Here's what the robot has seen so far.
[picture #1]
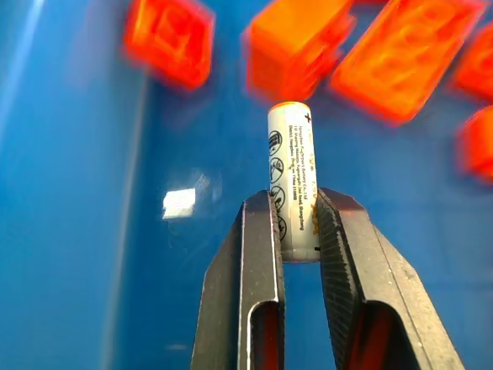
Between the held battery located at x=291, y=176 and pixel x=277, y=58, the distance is 46 millimeters.
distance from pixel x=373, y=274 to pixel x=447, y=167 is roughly 104 millimeters
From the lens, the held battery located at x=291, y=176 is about 102 millimeters away.
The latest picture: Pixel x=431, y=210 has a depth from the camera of 138 millimeters.
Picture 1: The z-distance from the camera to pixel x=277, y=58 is 118 millimeters.
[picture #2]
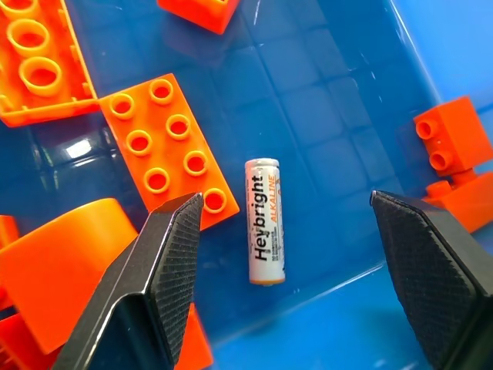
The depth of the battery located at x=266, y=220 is 120 millimeters.
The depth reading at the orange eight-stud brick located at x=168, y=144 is 114 millimeters.
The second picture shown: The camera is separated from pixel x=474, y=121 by 138 millimeters.
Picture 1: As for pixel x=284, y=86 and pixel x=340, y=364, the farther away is pixel x=284, y=86.
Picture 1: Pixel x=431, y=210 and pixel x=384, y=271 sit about 88 millimeters from each other.
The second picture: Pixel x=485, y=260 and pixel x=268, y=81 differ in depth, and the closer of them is pixel x=485, y=260.
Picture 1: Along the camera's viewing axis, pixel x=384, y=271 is 65 millimeters out.
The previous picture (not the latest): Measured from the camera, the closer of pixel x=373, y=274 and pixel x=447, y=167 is pixel x=373, y=274.
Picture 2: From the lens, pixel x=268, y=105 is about 142 millimeters away.
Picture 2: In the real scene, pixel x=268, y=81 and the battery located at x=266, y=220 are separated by 68 millimeters, point to point.
